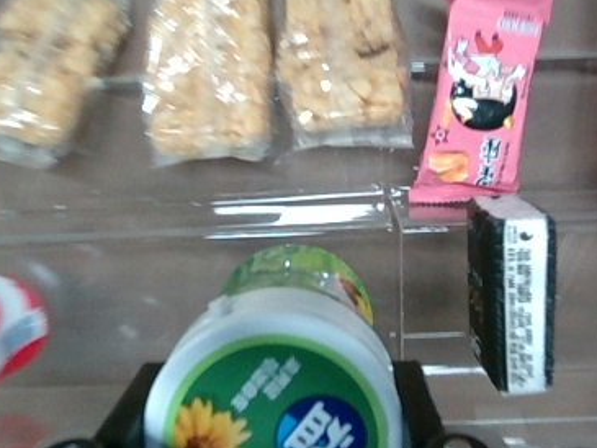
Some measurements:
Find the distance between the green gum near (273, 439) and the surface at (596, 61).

About 0.334 metres

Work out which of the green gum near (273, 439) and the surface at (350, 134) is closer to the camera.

The green gum near (273, 439)

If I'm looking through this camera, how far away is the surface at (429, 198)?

About 0.339 metres

